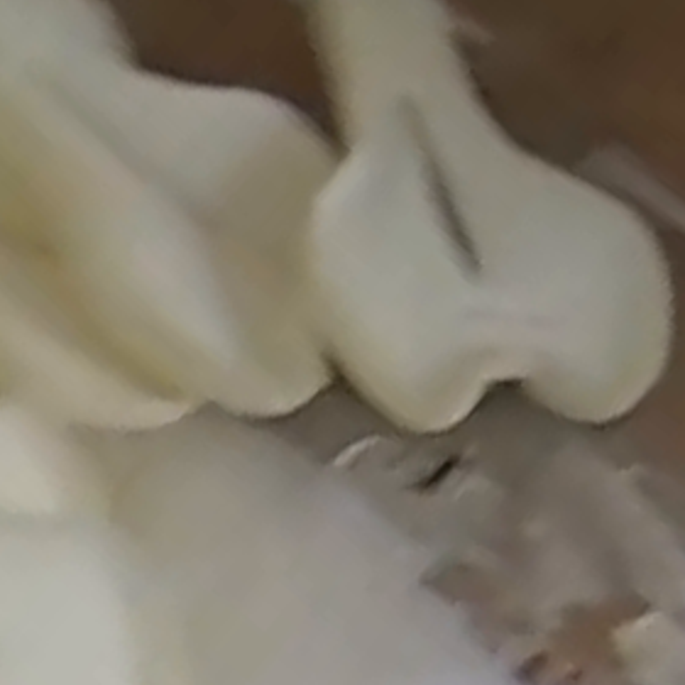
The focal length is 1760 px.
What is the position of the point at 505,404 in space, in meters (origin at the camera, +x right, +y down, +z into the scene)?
(0.067, 0.026, 0.733)

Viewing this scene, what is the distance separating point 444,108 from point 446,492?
177 millimetres

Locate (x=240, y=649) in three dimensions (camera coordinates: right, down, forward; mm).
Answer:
(-38, 114, 664)

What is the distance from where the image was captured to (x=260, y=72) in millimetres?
895

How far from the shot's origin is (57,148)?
2.335 feet

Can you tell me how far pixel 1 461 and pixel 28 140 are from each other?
14.7 centimetres

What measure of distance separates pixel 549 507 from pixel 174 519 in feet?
0.511

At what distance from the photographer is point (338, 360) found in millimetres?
703

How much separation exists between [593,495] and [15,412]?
0.776 ft

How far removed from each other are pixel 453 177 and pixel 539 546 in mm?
165

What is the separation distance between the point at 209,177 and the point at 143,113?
39mm

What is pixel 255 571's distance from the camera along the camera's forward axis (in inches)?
26.82

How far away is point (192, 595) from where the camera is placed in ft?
2.189

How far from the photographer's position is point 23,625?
2.041 ft

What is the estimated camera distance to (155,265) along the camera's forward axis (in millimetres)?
706

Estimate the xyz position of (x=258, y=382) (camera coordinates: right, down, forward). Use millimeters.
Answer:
(-33, 16, 698)

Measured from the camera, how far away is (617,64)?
84.4 centimetres

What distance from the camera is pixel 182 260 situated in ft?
2.330
